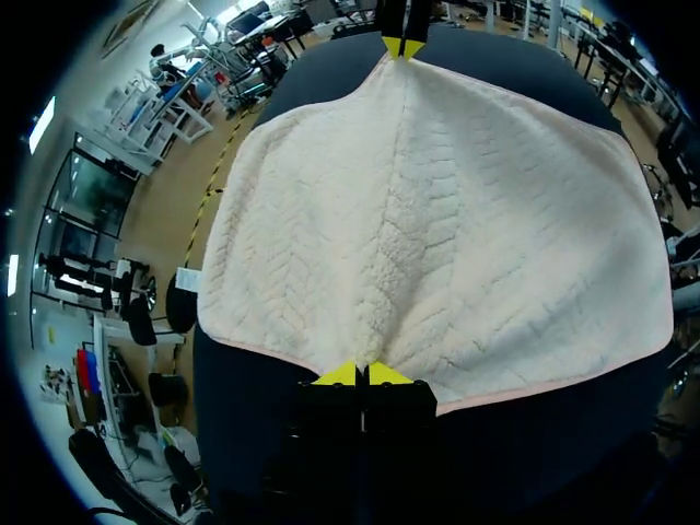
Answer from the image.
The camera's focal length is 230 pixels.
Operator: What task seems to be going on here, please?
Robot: Handling or folding a cloth
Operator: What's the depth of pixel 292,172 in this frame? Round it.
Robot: 24 cm.
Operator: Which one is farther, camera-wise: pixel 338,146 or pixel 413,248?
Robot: Pixel 338,146.
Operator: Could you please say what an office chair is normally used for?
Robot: It is normally used for sitting on while working at a desk.
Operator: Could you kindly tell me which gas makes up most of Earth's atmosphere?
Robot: Nitrogen
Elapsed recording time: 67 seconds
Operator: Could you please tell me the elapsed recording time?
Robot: 67 seconds
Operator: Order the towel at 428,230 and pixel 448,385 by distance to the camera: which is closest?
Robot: Pixel 448,385.
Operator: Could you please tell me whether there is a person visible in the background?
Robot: Yes, there is a person in the background on the left.
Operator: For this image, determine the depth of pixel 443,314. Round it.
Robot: 14 cm.
